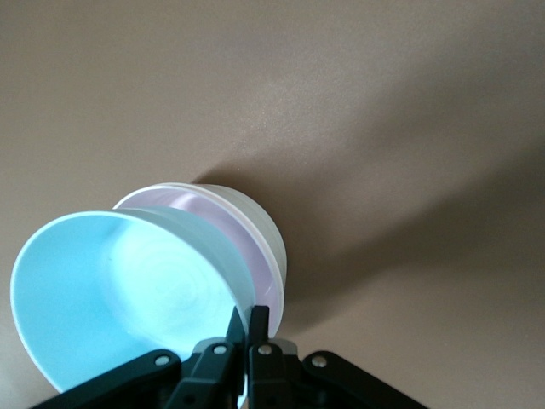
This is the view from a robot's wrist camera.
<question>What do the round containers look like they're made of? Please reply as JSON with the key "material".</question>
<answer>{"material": "plastic"}</answer>
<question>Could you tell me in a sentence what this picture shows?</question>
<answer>A black gripper is in front of a few nested, round, pastel-coloured cups or bowls, which cast a long shadow across a plain greyish-brown surface.</answer>
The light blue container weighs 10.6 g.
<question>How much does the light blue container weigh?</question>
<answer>10.6 g</answer>
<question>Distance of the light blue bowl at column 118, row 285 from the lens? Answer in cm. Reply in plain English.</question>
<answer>Seen from the camera, the light blue bowl at column 118, row 285 lies at a depth of 19.2 cm.</answer>
